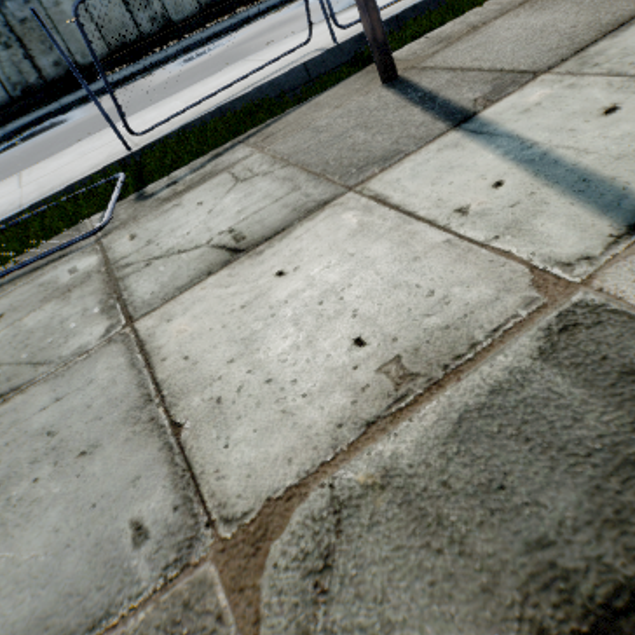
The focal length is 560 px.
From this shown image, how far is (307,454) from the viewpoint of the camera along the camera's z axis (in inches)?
94.3

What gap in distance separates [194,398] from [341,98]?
177 inches

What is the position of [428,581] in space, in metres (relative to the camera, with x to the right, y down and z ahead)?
(0.34, 0.80, 1.83)

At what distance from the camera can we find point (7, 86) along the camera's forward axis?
18013 millimetres

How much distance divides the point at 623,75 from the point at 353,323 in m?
2.97

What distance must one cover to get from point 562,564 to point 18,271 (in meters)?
5.56

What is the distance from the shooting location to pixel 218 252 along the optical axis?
423 cm

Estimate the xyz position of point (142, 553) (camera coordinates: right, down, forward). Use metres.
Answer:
(-0.70, 0.92, 2.34)

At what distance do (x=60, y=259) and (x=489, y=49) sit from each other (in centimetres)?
489

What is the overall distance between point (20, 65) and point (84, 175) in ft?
44.4

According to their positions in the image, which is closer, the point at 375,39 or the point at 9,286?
the point at 9,286

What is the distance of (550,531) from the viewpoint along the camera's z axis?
180 centimetres

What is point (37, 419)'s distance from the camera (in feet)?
11.1

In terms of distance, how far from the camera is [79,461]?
9.62 ft

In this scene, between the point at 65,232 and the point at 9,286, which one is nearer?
the point at 9,286

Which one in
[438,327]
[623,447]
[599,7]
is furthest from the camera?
[599,7]

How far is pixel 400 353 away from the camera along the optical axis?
264 centimetres

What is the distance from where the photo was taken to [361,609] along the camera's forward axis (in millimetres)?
1844

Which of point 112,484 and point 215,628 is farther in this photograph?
point 112,484

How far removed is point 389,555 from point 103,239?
448 centimetres

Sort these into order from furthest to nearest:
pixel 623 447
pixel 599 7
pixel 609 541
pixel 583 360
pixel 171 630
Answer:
pixel 599 7, pixel 583 360, pixel 171 630, pixel 623 447, pixel 609 541

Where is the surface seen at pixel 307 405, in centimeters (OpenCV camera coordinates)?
(-4, 39, 261)

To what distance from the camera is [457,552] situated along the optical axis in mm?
1860
